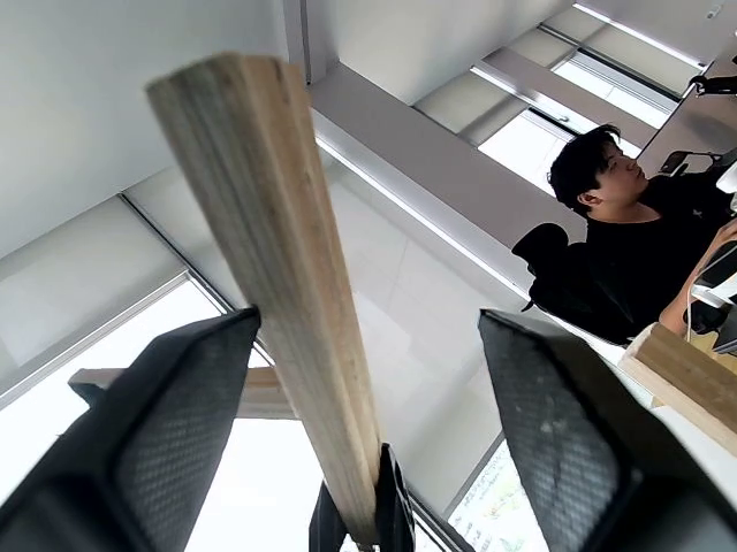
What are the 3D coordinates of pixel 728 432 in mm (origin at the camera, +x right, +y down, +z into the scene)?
(198, 75, 188)

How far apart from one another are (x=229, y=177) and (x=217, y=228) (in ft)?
0.044

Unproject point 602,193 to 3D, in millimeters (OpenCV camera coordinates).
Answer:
(686, -299, 1023)

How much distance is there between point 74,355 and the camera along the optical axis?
145.9 cm

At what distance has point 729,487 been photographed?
0.374 meters

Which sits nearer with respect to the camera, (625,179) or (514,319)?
(514,319)

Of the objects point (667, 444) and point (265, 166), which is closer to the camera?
point (667, 444)

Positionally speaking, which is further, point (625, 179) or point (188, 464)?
point (625, 179)

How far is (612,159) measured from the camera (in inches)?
39.29

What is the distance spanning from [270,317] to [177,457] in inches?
1.62

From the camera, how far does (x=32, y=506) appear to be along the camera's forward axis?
0.043 m

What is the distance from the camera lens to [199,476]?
69mm

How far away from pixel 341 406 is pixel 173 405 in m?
0.060

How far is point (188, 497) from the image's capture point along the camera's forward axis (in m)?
0.065

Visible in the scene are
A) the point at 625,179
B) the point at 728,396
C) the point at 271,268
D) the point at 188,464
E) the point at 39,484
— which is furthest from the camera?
the point at 625,179

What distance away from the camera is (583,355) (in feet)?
0.212

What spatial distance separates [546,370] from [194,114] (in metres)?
0.086

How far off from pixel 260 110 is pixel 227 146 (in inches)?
0.40

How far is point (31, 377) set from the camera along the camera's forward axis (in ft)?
4.490

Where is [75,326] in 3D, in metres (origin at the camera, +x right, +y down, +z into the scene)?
(-1.245, 0.128, 1.487)

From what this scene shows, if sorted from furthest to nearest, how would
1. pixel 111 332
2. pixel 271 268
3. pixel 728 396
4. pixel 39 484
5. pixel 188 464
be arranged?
pixel 111 332, pixel 728 396, pixel 271 268, pixel 188 464, pixel 39 484

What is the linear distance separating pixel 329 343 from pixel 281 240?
0.110 feet

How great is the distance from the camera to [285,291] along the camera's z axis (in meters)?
0.091
